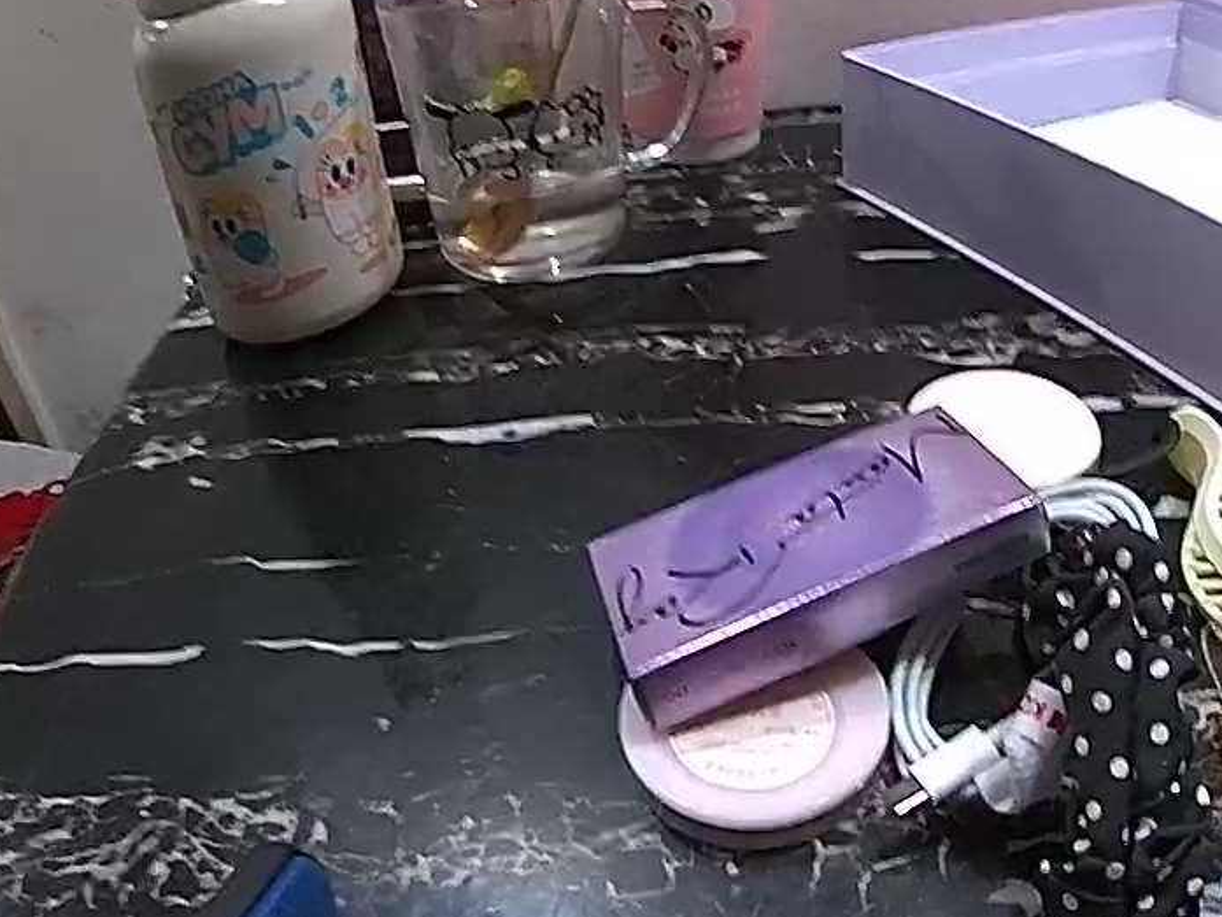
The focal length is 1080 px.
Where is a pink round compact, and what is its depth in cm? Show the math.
Pixel: (777, 763)
Endpoints: (639, 777), (888, 736)
Size in pixels = √((888 - 639)² + (777 - 736)²) = 252 px
Actual size ≈ 5.0 cm
Distance = focal length · actual size / size in pixels = 1080 · 5.0 / 252 = 21.4 cm
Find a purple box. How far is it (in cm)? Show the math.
Pixel: (826, 549)
Endpoints: (618, 642), (1009, 468)
Size in pixels = √((1009 - 618)² + (642 - 468)²) = 428 px
Actual size ≈ 8.9 cm
Distance = focal length · actual size / size in pixels = 1080 · 8.9 / 428 = 22.5 cm
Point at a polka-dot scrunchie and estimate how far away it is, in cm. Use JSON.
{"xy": [1108, 628], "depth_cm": 18.2}
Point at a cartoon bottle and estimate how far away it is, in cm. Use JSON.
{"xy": [242, 49], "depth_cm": 28.5}
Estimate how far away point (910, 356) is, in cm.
33.2
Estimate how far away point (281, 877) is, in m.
0.099
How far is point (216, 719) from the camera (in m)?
0.234
